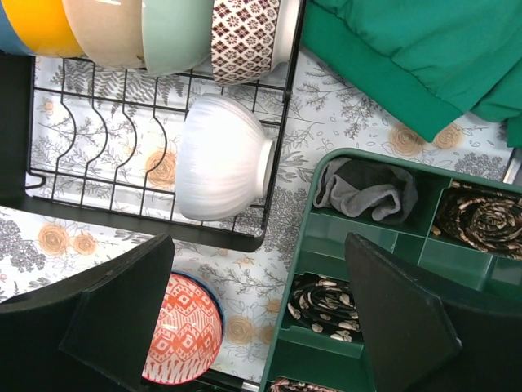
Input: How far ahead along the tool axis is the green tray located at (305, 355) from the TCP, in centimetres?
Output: ~1.9 cm
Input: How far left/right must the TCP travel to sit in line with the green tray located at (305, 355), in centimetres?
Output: Right by 5.3 cm
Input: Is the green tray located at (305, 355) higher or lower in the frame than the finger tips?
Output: Lower
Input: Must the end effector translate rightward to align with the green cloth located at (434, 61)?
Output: Yes
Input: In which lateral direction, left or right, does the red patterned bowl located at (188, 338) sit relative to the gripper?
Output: Left
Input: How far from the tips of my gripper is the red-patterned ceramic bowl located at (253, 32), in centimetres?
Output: ~17.8 cm
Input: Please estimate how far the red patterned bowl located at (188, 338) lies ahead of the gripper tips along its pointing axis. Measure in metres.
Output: ~0.016 m
